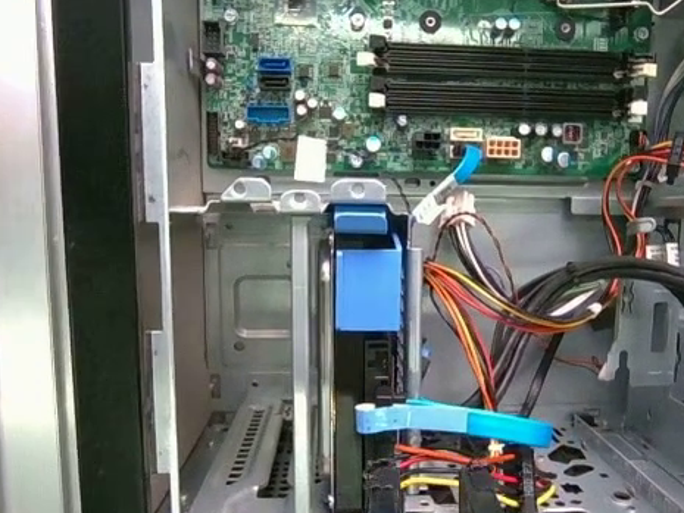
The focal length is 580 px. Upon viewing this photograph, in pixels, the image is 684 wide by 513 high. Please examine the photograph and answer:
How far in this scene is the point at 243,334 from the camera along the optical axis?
34.4 centimetres

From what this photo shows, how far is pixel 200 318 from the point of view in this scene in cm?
32.7

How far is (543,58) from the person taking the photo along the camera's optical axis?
313 mm

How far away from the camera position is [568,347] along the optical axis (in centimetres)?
34.7

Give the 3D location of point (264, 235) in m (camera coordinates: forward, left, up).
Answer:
(0.339, 0.044, 0.012)

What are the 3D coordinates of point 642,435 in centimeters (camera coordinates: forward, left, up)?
(32.2, -17.5, -10.5)

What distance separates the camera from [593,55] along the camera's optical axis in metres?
0.31

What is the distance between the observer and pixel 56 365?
0.35 m

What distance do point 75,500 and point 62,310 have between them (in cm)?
11.5

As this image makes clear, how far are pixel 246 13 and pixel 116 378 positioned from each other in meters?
0.22

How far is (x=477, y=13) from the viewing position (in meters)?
0.32

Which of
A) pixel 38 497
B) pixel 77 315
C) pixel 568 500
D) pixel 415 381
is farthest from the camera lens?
pixel 38 497

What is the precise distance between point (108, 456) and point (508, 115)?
25.4 cm

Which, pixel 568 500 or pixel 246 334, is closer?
pixel 568 500

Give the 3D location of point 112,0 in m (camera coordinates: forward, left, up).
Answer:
(0.161, 0.061, 0.068)

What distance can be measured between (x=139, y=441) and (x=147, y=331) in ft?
0.11

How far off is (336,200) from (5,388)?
10.62 inches

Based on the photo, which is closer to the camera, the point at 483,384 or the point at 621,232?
the point at 483,384

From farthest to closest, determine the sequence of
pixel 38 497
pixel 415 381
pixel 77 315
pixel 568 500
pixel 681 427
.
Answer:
pixel 38 497 > pixel 681 427 > pixel 568 500 > pixel 415 381 > pixel 77 315

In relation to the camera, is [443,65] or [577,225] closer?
[443,65]

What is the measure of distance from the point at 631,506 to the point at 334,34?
0.28 meters

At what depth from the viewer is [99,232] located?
16.7 cm

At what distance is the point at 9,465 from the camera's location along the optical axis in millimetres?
350
